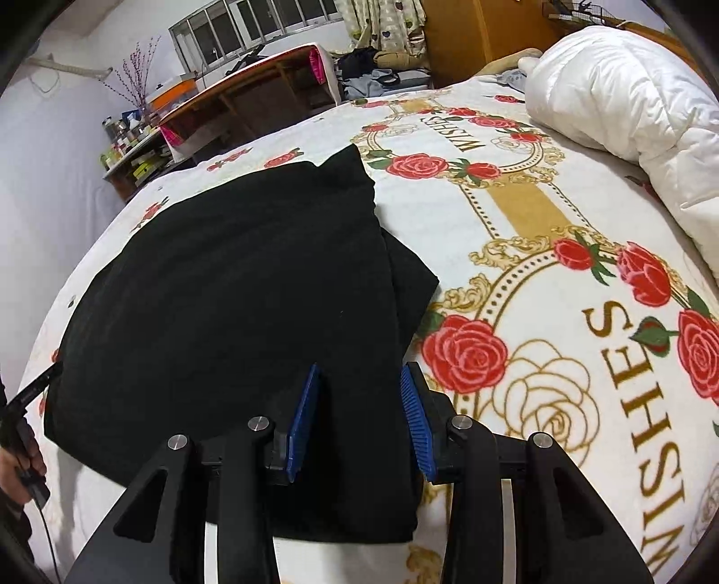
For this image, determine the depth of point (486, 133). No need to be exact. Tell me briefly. Measured from the camera, point (486, 133) is 427 millimetres away.
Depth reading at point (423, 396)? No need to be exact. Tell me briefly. The camera is separated from point (423, 396) by 90 millimetres.
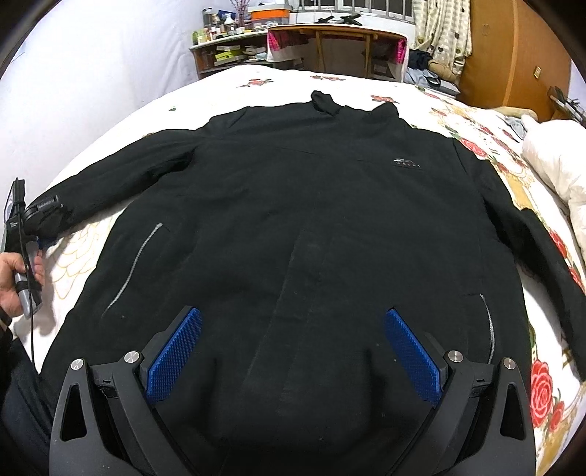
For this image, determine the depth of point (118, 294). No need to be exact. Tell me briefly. Measured from the camera, point (118, 294) is 178 millimetres away.
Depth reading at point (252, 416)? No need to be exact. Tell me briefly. The camera is separated from point (252, 416) by 116 millimetres.
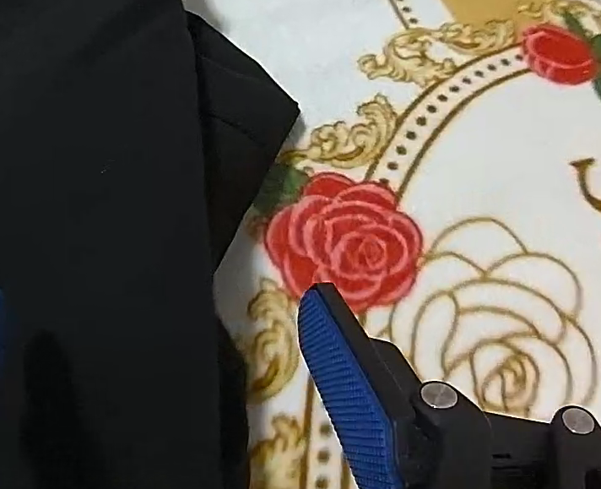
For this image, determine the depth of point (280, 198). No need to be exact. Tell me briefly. Measured from the camera, point (280, 198) is 224 millimetres away.
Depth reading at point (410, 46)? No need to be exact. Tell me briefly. The camera is separated from point (410, 46) by 261 millimetres.
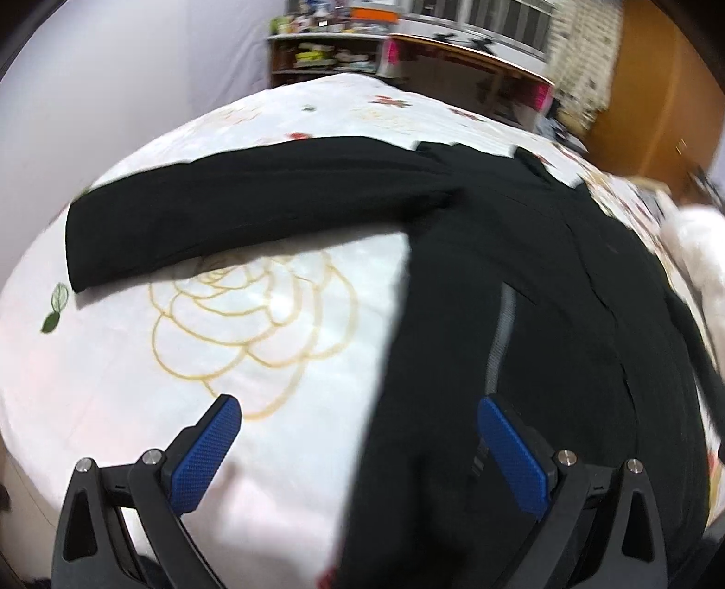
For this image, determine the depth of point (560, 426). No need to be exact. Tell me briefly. Measured from the camera, point (560, 426) is 156 millimetres away.
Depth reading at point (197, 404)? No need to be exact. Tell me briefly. The camera is separated from point (197, 404) by 158 millimetres.
